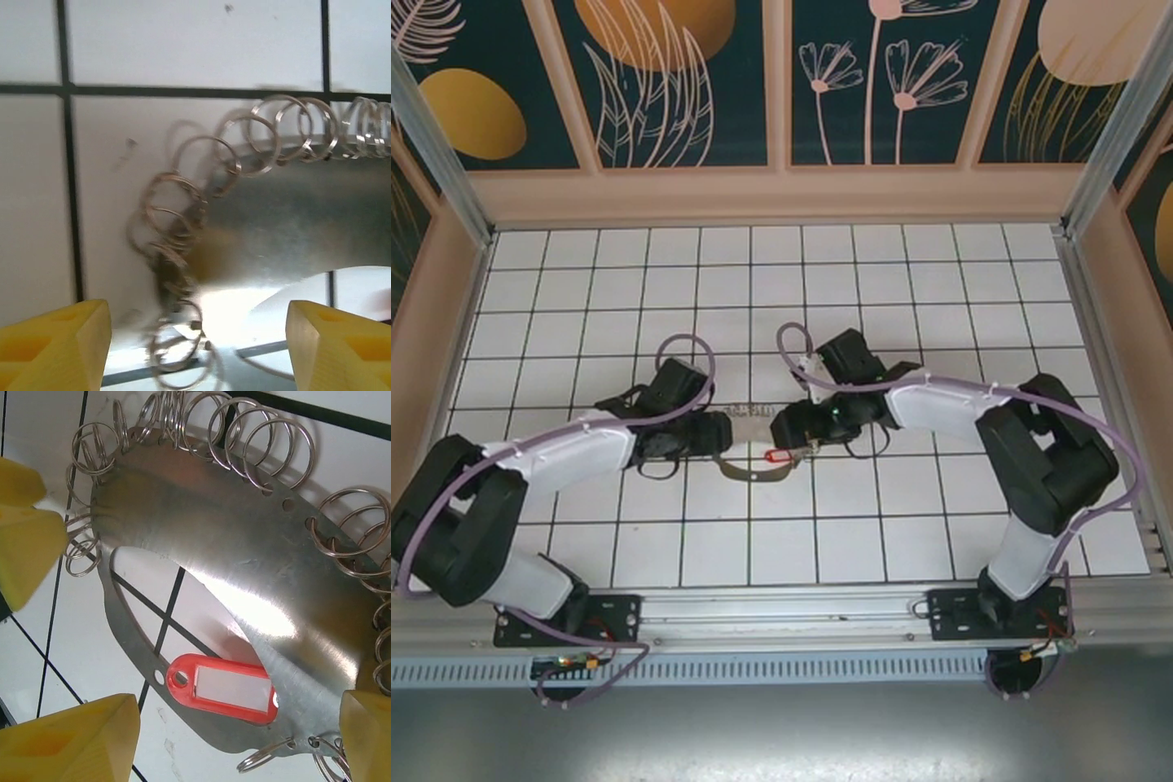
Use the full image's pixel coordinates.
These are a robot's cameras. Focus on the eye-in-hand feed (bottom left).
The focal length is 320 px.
By how much should the gripper move forward to bring its tips level with the red tag at (220,687), in centimeters? Leave out the unit.
3.1
Please report the left/right offset of the red tag at (220,687) from the gripper. Measure in centimeters. Leave out the unit. Use signs: + is left.
0.7
